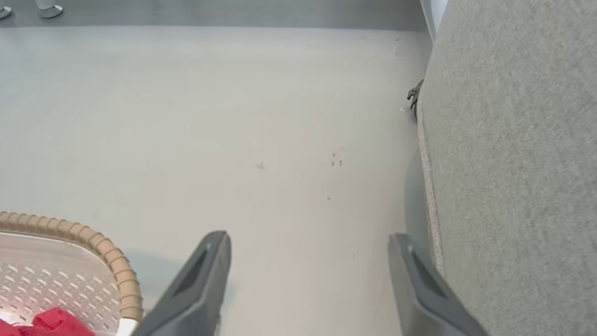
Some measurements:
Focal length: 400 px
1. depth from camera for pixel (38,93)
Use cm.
approx. 52.7 cm
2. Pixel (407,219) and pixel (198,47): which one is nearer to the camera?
pixel (407,219)
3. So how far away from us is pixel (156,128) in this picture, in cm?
approx. 48.3 cm
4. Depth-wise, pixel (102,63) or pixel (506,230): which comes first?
pixel (506,230)
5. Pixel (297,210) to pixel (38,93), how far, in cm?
approx. 39.4 cm
